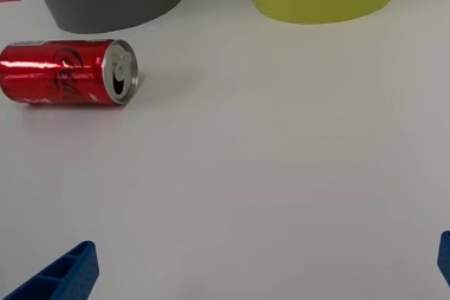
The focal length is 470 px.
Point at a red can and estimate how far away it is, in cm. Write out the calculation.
Pixel: (102, 71)
Edge pixels: (67, 40), (67, 103)
Span in the image = 103 - 40 = 63 px
Physical span ~ 5.1 cm
Depth = focal length * physical span / span in the image = 470 * 5.1 / 63 = 38.0 cm
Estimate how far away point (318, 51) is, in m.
0.421
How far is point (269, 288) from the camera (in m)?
0.232
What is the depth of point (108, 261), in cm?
25.7
